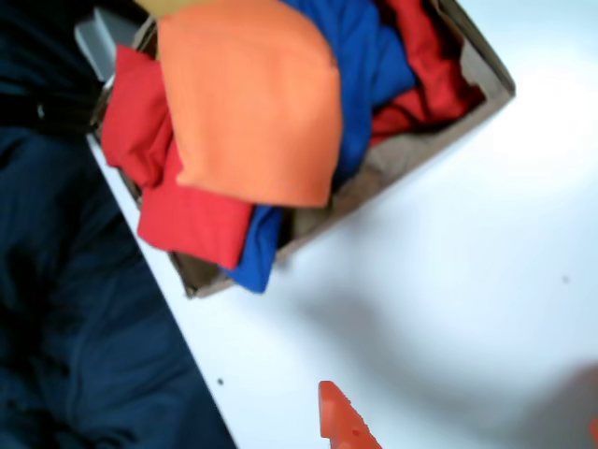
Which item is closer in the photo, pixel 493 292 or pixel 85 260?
pixel 493 292

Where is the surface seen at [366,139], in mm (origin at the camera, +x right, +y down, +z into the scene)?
(35, -45, 163)

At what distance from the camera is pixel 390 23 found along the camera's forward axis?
5.59 inches

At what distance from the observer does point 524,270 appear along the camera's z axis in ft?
0.630

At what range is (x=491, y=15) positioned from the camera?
180 millimetres

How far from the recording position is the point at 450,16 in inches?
4.81

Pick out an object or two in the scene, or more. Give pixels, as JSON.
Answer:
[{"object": "box", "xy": [392, 164]}, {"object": "bag", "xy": [252, 108]}]

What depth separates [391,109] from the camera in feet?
0.533

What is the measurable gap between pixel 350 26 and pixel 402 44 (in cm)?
2.3

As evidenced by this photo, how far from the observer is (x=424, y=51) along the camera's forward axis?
138mm

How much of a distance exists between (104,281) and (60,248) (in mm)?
74

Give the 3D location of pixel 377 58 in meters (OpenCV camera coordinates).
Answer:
(0.034, -0.073, 0.139)

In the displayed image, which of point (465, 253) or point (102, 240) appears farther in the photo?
point (102, 240)

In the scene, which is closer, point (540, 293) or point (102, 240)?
point (540, 293)

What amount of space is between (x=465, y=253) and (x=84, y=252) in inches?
16.23

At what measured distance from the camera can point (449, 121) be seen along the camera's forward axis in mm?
155

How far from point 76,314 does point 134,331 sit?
0.298ft

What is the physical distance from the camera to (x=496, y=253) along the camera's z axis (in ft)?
0.645
